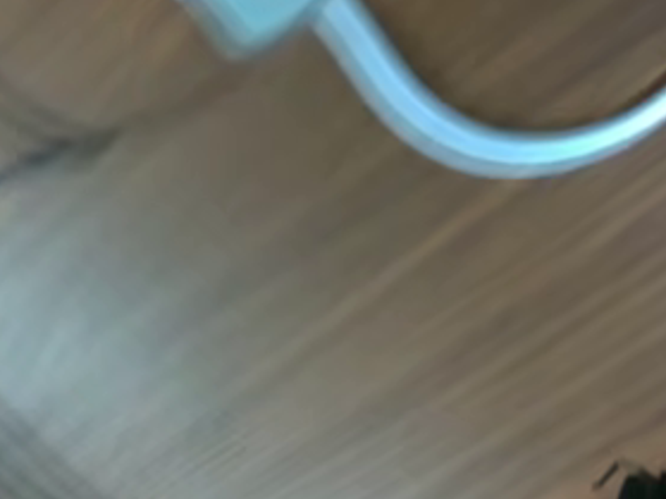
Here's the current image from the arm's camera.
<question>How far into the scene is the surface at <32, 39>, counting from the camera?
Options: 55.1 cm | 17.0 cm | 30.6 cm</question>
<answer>30.6 cm</answer>
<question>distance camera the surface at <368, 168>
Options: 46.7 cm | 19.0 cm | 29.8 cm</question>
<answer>29.8 cm</answer>
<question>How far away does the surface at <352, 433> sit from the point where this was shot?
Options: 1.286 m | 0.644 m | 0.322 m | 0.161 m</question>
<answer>0.322 m</answer>
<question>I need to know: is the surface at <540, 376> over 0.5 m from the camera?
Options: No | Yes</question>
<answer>No</answer>
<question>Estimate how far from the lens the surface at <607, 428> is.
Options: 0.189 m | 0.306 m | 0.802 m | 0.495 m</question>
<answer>0.306 m</answer>
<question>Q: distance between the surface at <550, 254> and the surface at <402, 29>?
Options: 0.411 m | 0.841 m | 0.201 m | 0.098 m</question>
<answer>0.098 m</answer>
